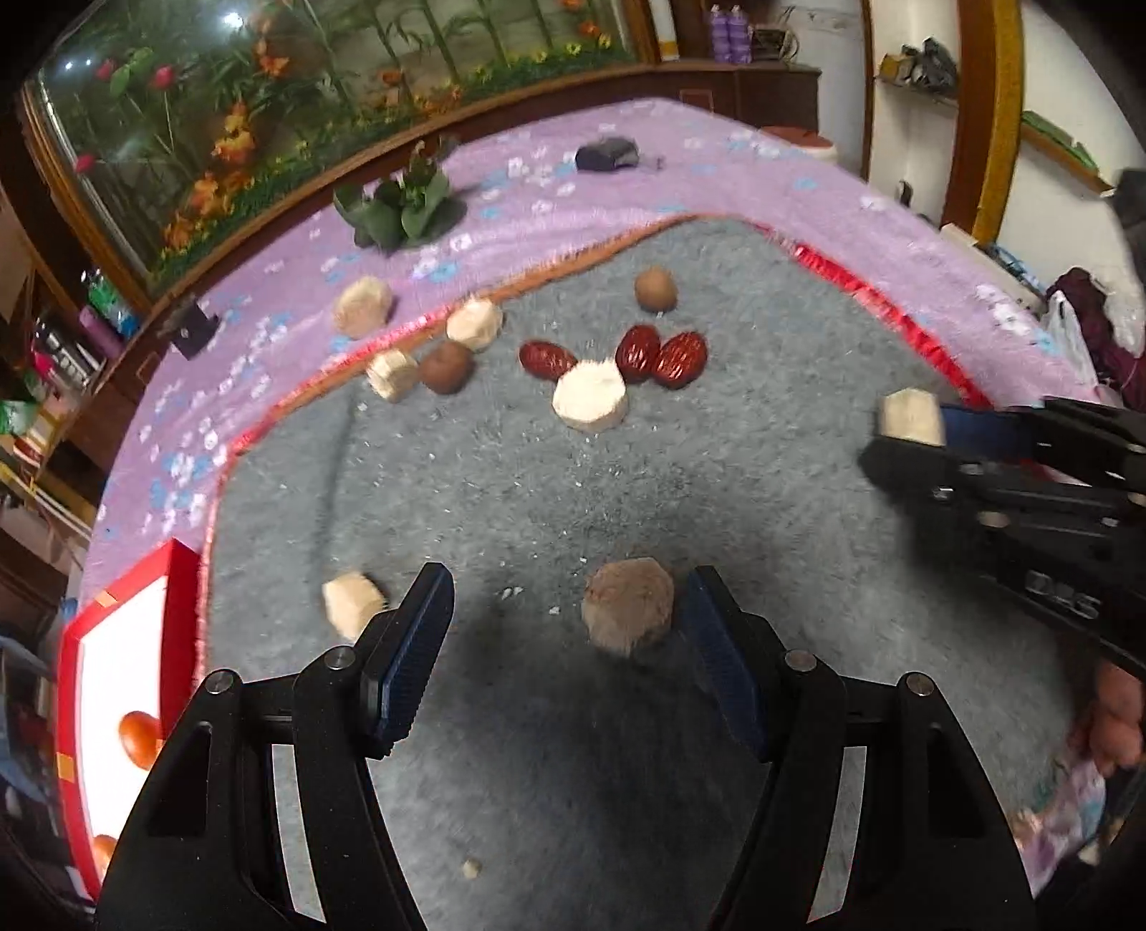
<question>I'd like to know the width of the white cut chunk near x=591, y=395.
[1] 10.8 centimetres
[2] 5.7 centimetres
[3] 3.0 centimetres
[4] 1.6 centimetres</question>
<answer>[3] 3.0 centimetres</answer>
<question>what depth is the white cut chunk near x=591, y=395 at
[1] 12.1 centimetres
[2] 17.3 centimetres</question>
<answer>[2] 17.3 centimetres</answer>
